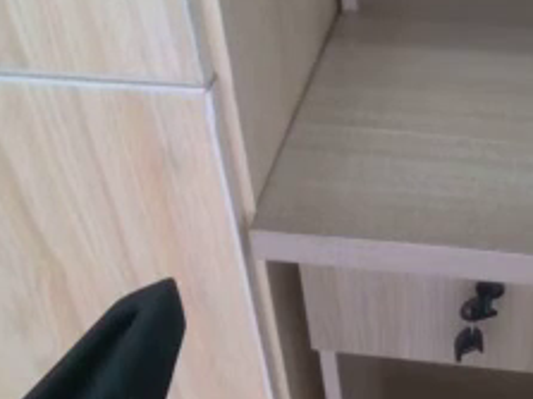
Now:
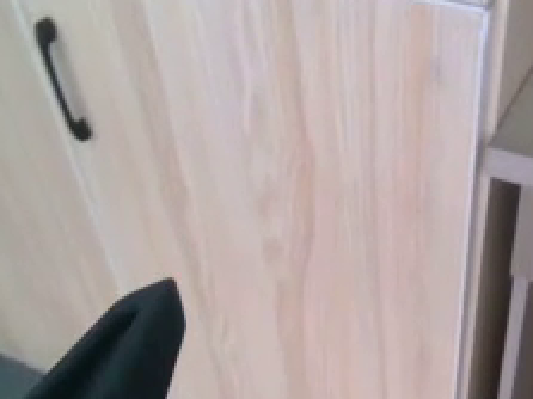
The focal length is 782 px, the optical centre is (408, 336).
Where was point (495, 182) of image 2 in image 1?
[271, 264]
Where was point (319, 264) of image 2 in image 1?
hidden
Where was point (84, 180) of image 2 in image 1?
out of view
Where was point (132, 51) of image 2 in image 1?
out of view
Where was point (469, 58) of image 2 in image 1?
[202, 142]
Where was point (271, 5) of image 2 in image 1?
out of view
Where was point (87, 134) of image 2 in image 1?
out of view
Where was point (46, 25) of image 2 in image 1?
out of view
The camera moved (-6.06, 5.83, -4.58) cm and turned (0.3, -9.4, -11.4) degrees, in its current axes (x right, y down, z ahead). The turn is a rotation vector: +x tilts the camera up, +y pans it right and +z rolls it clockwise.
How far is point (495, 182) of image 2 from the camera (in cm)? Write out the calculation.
Match in image 1: (271, 264)
Lens distortion: small
Corrected for the turn = (271, 264) rotated by (-0.3, 9.4, 11.4) degrees = (416, 256)
Disparity in x = 416 - 495 = -79 px
Pixels from centre = 416 - 408 = 8 px
Depth = (focal length · move right - pixels from centre · move ahead) / disparity = (782 · (-6.06) - 8 · (-4.58)) / (-79) = (-4738.92 - (-36.64)) / (-79) = -4702.28 / (-79) = 59.5 cm
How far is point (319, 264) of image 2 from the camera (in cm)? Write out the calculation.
Match in image 1: hidden, so can't triangulate
Depth by eye ≈ 69.3 cm
